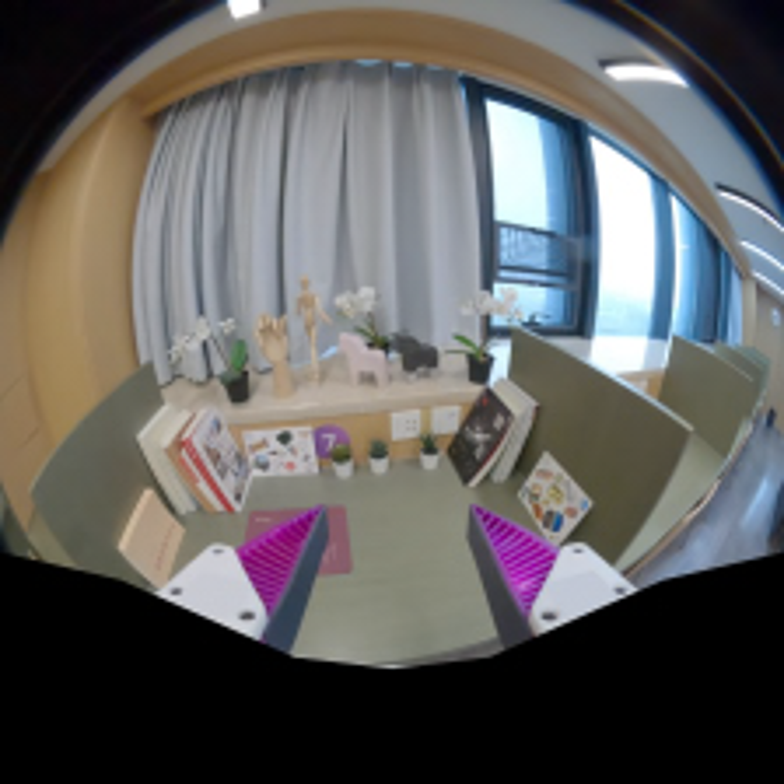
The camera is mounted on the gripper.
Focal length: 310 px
Q: Check the length of the picture book seen at [484, 432]. No need to be exact.
A: 0.25 m
Q: Estimate the real-world distance between the leaning book seen at [183, 449] and the green partition seen at [603, 428]. No need to be exact.
A: 0.95 m
Q: Need depth of the leaning book seen at [183, 449] from the camera. No need to be exact.
A: 0.62 m
